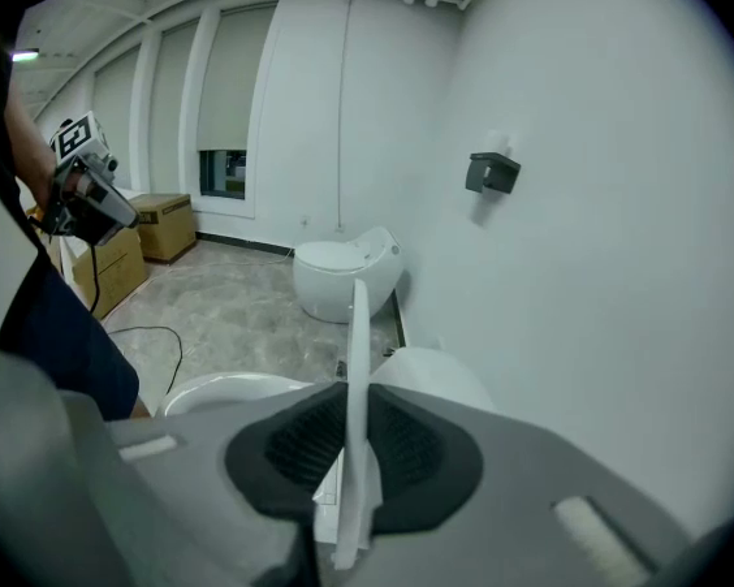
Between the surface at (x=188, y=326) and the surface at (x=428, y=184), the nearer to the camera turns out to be the surface at (x=188, y=326).
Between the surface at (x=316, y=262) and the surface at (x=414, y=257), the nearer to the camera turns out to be the surface at (x=316, y=262).
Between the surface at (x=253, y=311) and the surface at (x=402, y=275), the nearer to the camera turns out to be the surface at (x=253, y=311).
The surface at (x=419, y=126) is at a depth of 127 cm.
